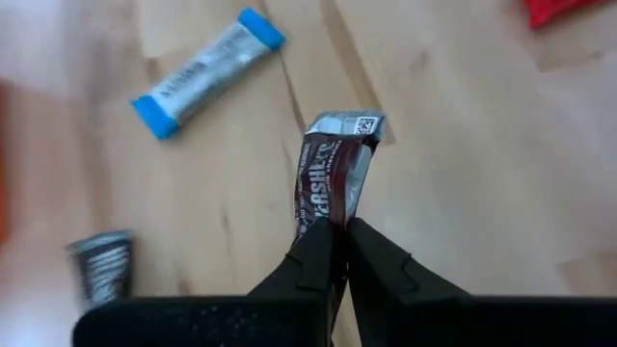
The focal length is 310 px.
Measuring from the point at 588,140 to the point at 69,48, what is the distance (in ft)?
1.066

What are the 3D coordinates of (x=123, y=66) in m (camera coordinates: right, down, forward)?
(-0.125, -0.073, 0.207)

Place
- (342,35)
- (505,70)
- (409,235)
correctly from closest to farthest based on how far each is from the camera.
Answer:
1. (409,235)
2. (505,70)
3. (342,35)

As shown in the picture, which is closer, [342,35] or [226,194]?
[226,194]

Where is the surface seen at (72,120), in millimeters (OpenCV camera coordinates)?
(-154, -36, 199)

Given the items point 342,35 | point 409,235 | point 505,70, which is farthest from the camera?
point 342,35

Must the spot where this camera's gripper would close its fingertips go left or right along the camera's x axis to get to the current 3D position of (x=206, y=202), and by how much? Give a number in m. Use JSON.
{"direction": "left", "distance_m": 0.067}

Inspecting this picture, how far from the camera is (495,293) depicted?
141mm

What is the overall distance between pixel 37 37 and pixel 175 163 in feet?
0.525

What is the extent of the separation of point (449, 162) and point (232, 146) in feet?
0.389

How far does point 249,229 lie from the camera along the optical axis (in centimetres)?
16.3

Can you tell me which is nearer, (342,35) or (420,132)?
(420,132)

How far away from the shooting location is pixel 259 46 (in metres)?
0.189

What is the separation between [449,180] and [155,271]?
159mm

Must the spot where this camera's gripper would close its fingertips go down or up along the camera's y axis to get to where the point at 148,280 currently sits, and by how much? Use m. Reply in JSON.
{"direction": "down", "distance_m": 0.035}

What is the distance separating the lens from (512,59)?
0.574 feet

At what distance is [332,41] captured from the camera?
19.3 centimetres

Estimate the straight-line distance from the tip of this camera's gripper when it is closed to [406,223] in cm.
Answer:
5.9

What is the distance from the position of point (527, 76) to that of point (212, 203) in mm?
187

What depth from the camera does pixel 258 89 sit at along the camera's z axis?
18.9cm

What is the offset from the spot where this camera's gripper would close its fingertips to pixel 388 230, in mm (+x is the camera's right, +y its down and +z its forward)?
(28, 8, 45)

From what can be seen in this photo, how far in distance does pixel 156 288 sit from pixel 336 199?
0.117m

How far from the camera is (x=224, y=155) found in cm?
17.8

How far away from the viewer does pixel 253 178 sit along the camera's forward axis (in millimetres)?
172

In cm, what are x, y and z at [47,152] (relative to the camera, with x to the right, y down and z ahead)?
(-16.5, -1.5, 19.4)

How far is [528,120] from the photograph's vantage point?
0.163m
